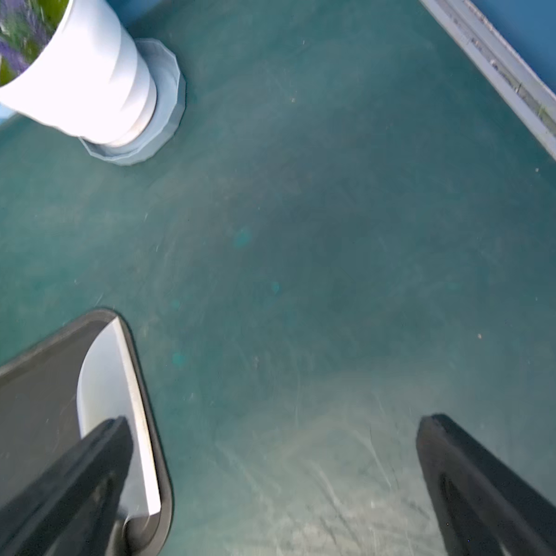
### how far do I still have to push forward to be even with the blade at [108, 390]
15.1 centimeters

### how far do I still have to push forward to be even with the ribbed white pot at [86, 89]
23.4 centimeters

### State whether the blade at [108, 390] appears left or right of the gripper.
left

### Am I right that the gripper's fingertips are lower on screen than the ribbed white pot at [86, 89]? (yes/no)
yes

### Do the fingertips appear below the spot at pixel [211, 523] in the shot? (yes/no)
no

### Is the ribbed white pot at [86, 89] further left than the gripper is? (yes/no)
yes

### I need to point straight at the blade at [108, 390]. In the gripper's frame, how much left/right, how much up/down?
left 15.2 centimeters / down 13.4 centimeters

